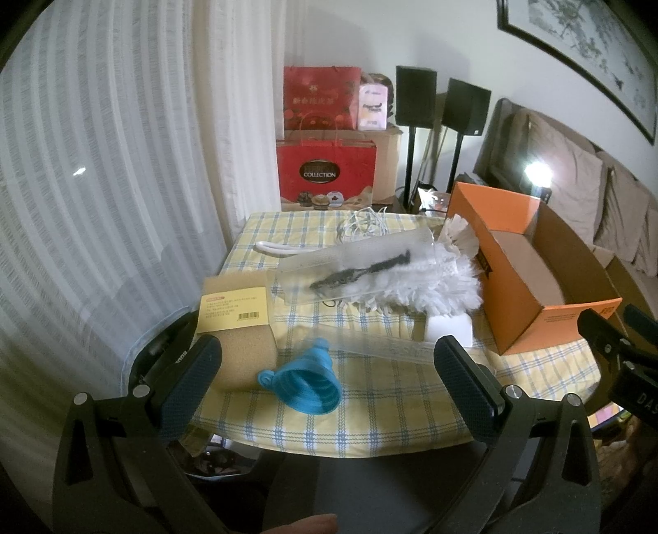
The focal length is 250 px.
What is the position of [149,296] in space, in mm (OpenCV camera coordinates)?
(-345, 60, 405)

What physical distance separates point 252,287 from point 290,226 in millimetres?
213

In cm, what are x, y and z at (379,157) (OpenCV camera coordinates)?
(16.5, -34.0, 74.0)

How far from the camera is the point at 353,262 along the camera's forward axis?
1.000 feet

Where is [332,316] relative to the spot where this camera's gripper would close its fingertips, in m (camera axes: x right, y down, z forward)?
(0.006, 0.027, 0.173)

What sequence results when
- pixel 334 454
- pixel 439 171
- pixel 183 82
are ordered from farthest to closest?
pixel 439 171, pixel 183 82, pixel 334 454

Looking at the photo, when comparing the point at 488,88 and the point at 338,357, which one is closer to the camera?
the point at 338,357

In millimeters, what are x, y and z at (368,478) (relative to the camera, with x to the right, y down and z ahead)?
(37, 195, 171)

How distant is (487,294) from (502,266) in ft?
0.168

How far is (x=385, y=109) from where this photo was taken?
68.6 cm

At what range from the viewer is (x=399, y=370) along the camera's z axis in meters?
0.246

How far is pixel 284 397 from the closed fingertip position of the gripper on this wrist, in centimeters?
12.2

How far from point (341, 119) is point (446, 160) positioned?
664 millimetres

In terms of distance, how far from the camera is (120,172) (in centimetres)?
26.7

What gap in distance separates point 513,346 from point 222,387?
0.327 meters

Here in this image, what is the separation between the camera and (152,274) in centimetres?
39.6

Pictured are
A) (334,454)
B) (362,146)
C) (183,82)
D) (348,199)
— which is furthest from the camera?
(348,199)

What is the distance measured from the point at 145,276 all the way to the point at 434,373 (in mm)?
482

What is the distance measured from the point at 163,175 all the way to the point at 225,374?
33.2cm

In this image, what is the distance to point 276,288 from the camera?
0.337 metres

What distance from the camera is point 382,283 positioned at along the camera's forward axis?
0.287 metres

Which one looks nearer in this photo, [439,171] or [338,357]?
[338,357]

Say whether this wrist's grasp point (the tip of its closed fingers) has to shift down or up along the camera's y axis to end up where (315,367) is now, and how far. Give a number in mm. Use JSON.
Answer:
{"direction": "down", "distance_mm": 48}

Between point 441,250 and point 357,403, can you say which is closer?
point 357,403

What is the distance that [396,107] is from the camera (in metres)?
0.752

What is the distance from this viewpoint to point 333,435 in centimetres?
19.6

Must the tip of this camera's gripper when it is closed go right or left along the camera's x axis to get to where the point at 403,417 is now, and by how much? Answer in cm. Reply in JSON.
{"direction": "right", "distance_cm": 7.3}
